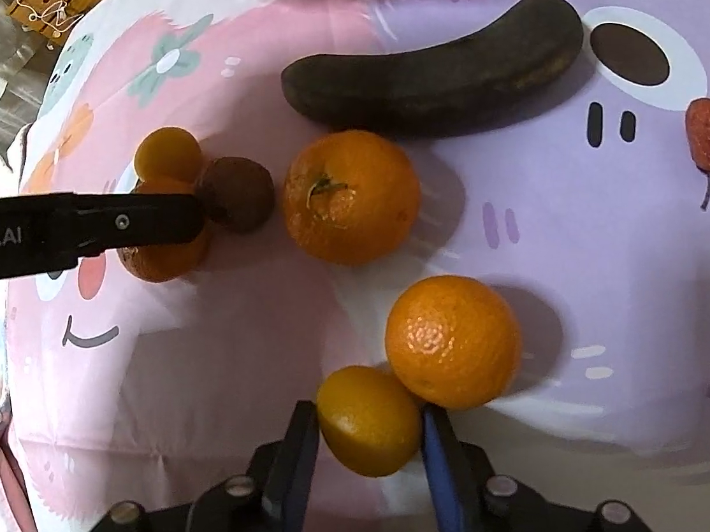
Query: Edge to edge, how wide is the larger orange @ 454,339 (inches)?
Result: 1.5
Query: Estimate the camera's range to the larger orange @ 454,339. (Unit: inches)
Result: 3.8
